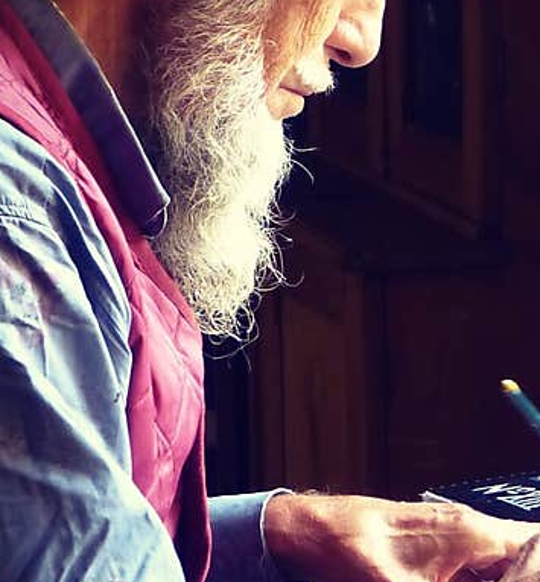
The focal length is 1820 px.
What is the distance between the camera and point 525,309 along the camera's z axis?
8.92ft

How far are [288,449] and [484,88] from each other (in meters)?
0.90

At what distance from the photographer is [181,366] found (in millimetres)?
1223

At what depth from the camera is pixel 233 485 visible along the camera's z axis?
143 inches

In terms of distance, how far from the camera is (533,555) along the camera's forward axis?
50.9 inches

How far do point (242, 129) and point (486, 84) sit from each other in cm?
137

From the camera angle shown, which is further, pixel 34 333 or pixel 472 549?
pixel 472 549

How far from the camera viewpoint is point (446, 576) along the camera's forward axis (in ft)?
4.56

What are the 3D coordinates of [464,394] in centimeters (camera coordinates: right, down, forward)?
(30, 16, 275)

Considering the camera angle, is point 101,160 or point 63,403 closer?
point 63,403

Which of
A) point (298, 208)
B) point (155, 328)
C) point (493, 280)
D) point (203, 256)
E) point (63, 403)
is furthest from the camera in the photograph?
point (298, 208)

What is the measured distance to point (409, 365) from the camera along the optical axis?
2.75 meters

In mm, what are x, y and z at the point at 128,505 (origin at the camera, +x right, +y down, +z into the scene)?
(-76, 115, 981)

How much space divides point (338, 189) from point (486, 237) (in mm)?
691

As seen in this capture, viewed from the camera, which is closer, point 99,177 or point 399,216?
point 99,177

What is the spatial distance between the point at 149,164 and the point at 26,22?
0.43 ft

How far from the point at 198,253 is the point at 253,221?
53 mm

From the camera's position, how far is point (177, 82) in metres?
1.27

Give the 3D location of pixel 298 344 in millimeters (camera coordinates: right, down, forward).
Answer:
(50, 93, 3162)

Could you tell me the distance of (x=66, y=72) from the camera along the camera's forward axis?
3.95ft

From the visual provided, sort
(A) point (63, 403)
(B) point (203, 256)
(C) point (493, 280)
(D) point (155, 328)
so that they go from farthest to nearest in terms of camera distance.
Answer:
(C) point (493, 280) > (B) point (203, 256) > (D) point (155, 328) > (A) point (63, 403)

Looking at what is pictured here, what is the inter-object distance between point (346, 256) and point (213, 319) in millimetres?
1148

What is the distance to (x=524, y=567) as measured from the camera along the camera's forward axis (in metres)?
1.26
